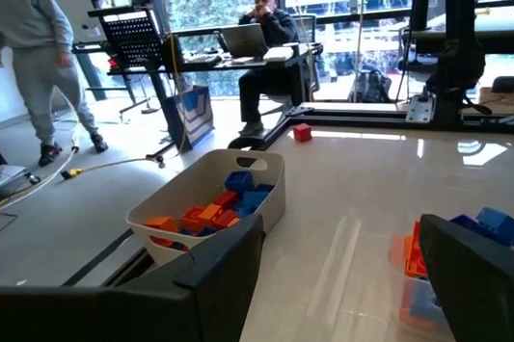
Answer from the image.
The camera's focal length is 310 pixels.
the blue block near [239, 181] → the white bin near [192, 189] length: 7 cm
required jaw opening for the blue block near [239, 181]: 4 cm
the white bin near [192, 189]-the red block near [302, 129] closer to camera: the white bin
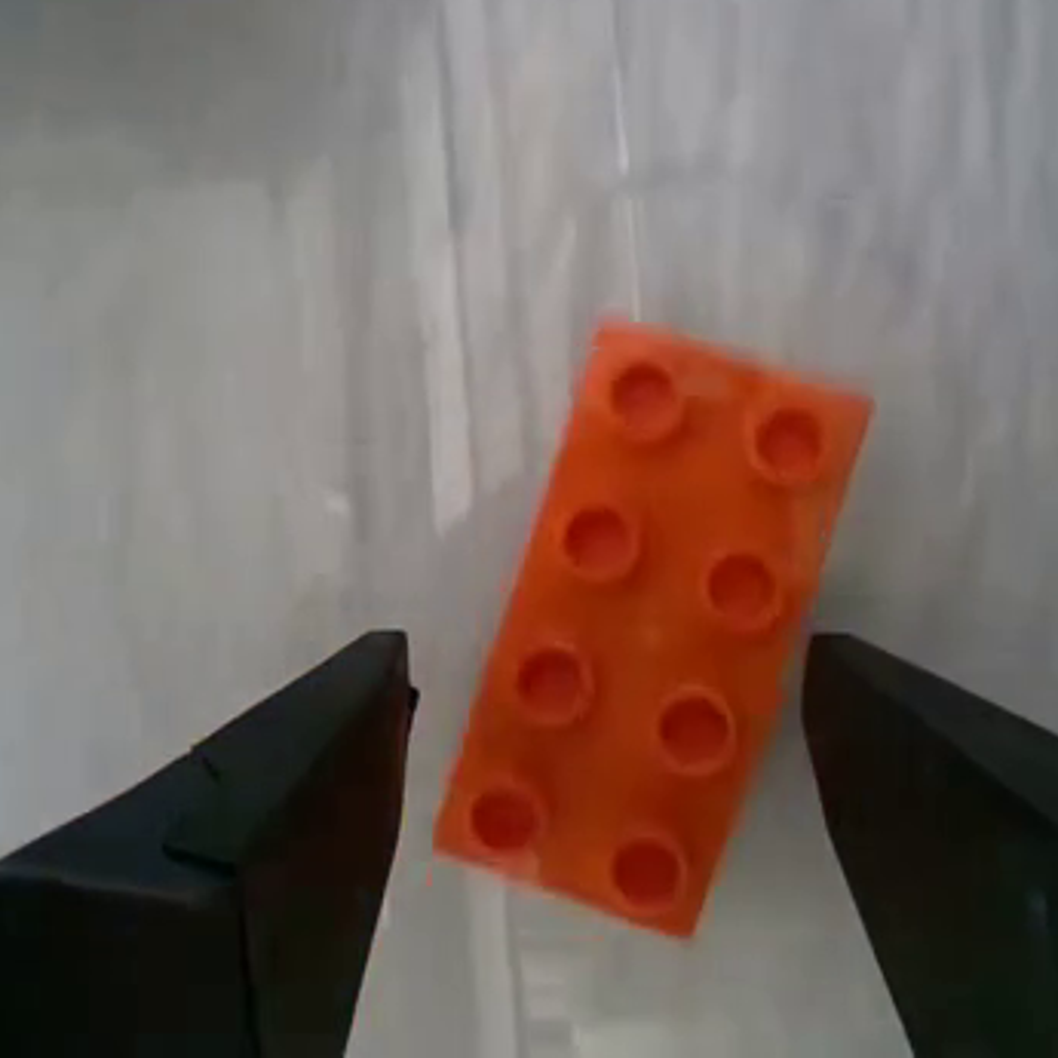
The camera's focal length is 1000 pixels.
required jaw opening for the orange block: 3 cm
